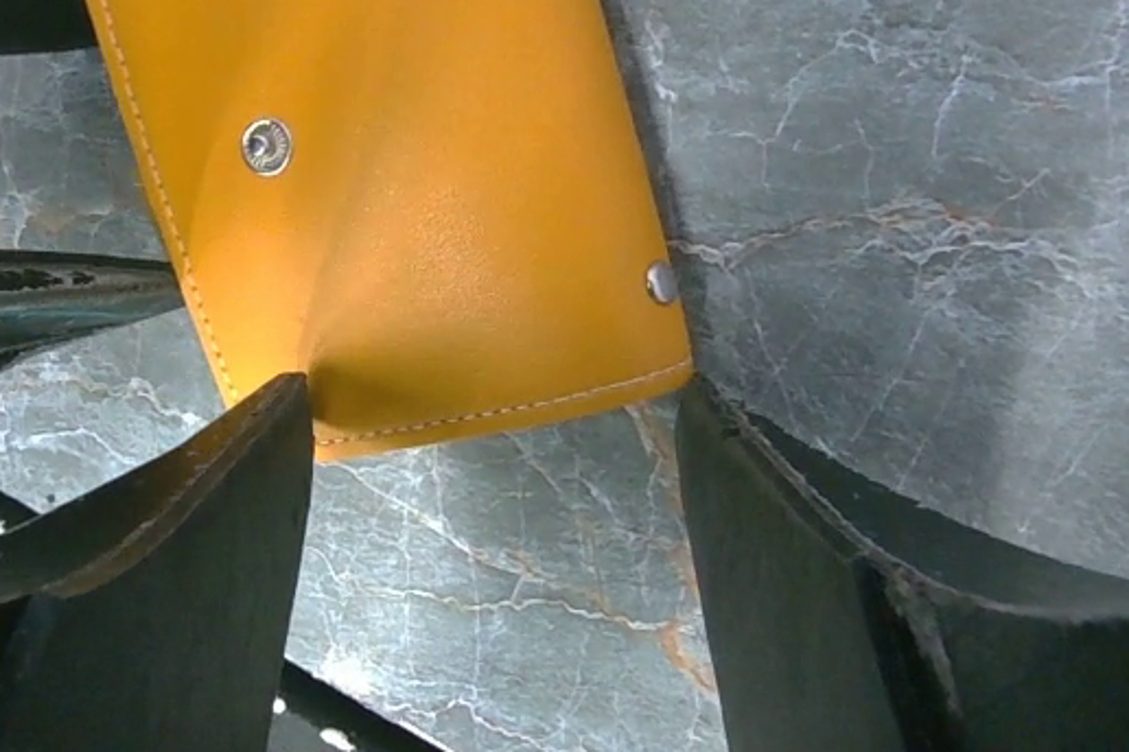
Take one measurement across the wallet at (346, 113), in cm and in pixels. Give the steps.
True span ≈ 7.8 cm
Edges: (140, 171), (608, 42)
Span in the image = √((608 − 140)² + (171 − 42)²) = 485 px
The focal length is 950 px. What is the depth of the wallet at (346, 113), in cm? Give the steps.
Depth = focal length × true span / span in the image = 950 × 7.8 / 485 = 15.3 cm
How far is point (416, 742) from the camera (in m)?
0.180
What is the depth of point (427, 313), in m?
0.144
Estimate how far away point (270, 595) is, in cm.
11.9
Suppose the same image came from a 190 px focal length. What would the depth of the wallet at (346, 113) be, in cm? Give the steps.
Depth = focal length × true span / span in the image = 190 × 7.8 / 485 = 3.1 cm
